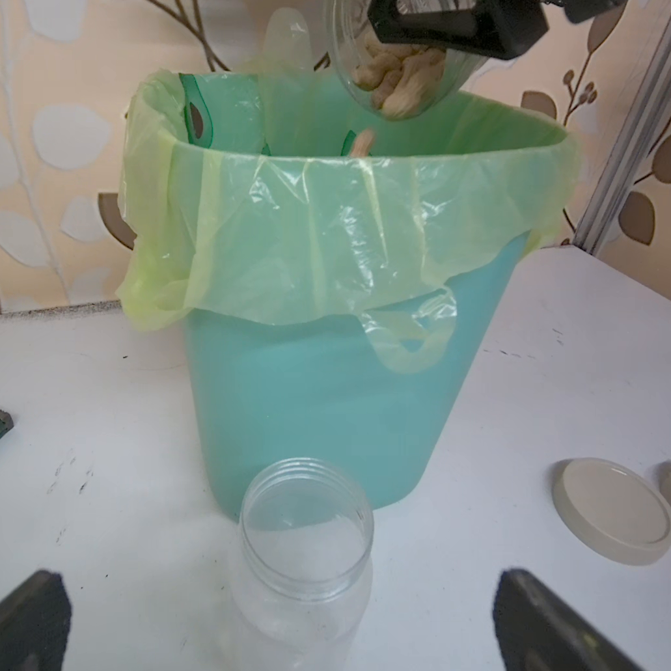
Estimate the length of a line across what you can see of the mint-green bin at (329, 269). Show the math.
Real size ≈ 20.8 cm
Edges: (125, 279), (491, 317)
Size in pixels = √((491 − 125)² + (317 − 279)²) = 368 px
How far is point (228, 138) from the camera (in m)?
0.327
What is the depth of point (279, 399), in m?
0.236
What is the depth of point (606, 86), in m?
0.643
